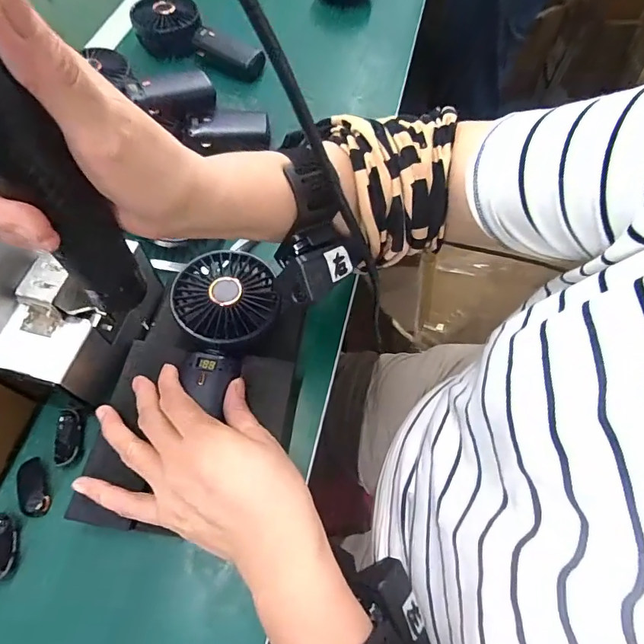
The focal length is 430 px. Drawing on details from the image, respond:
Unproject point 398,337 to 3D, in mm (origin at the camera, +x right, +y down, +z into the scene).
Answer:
(127, 26, 717)

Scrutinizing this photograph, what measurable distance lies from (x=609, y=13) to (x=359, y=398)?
1.49 metres

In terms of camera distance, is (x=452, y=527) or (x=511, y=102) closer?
(x=452, y=527)

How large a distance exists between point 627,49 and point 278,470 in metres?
1.79

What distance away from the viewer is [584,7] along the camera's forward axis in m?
1.29

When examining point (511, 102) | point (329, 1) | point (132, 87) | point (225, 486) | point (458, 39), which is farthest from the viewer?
point (511, 102)

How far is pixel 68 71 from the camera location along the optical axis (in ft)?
0.49

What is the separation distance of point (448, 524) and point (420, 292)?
1.434 ft

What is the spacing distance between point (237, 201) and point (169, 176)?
4.6 cm

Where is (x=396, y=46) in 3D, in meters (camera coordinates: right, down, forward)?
(0.152, -0.556, 0.877)

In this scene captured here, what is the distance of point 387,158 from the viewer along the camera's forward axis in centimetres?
29.0

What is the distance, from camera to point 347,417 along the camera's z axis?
2.009 feet

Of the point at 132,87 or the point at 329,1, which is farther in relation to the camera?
the point at 329,1

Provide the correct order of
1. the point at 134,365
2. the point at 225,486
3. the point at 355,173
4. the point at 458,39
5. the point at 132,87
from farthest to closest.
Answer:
1. the point at 458,39
2. the point at 132,87
3. the point at 134,365
4. the point at 355,173
5. the point at 225,486

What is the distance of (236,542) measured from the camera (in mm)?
254

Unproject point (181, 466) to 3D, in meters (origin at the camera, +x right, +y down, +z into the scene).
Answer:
(-0.088, 0.090, 0.271)

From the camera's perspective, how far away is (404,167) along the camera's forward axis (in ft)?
0.96

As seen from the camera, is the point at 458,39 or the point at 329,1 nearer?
the point at 329,1

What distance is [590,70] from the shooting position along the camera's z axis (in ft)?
4.71

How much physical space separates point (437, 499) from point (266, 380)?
15.4 cm

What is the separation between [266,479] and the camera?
0.26m

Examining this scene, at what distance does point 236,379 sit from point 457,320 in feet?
1.42

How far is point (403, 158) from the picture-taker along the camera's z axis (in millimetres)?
294
